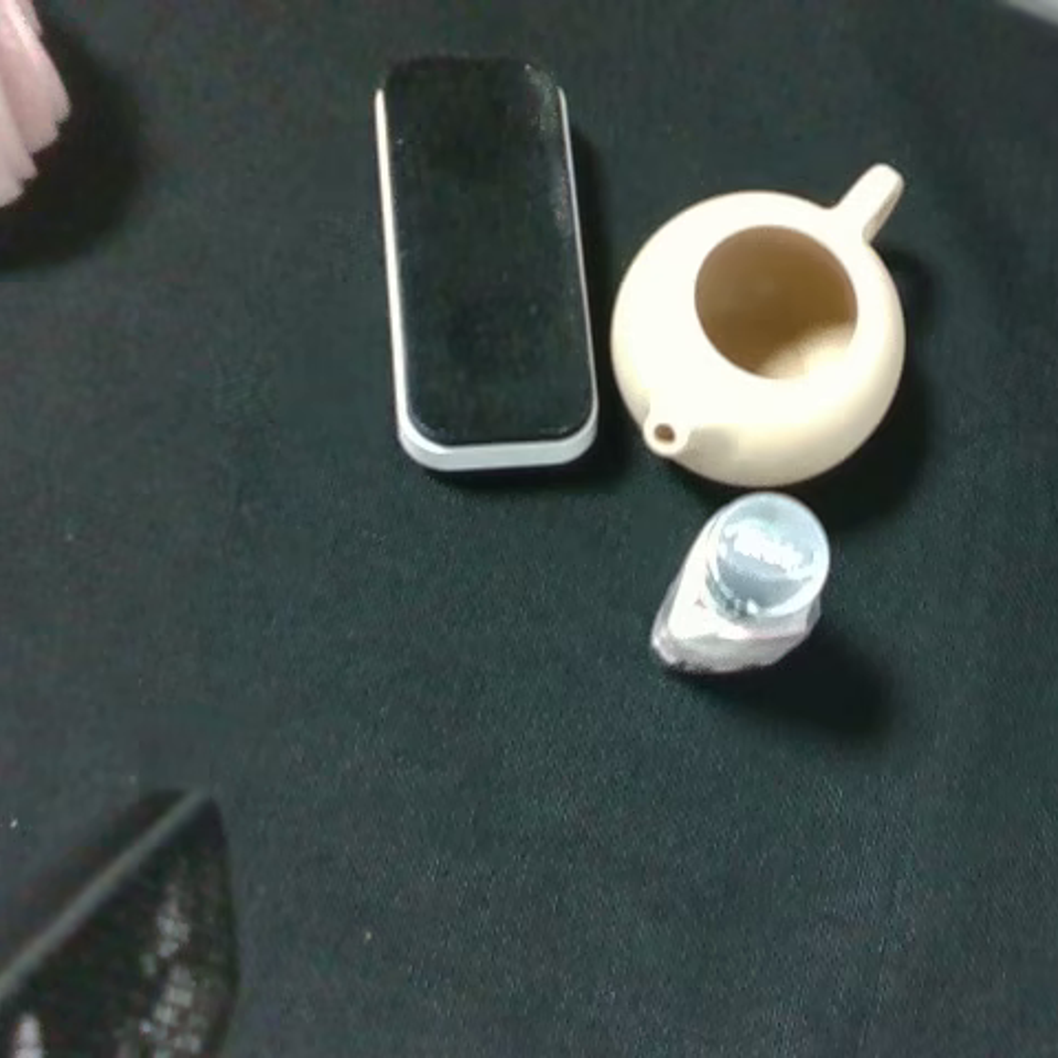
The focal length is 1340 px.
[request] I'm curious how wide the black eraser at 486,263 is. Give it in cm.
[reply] Best guess: 5.9 centimeters.
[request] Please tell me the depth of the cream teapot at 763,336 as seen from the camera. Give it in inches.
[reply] That's 15.9 inches.
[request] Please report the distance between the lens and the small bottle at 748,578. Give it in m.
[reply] Somewhere near 0.336 meters.
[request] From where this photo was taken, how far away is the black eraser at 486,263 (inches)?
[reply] It's about 16.0 inches away.
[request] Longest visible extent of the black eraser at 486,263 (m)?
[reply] close to 0.132 meters
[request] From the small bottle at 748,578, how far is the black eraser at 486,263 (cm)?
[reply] Approximately 14.0 centimeters.
